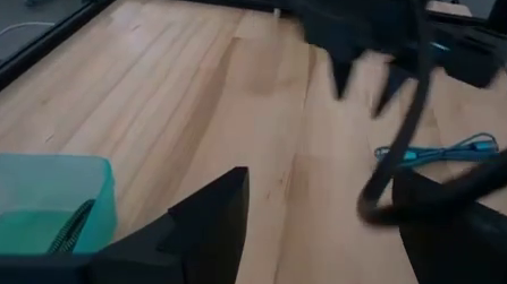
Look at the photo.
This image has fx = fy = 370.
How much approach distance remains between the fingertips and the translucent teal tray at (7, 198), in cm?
21.2 centimetres.
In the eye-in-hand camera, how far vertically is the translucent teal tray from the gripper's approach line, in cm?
Down: 13.4 centimetres.
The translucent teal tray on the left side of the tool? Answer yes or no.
Yes.
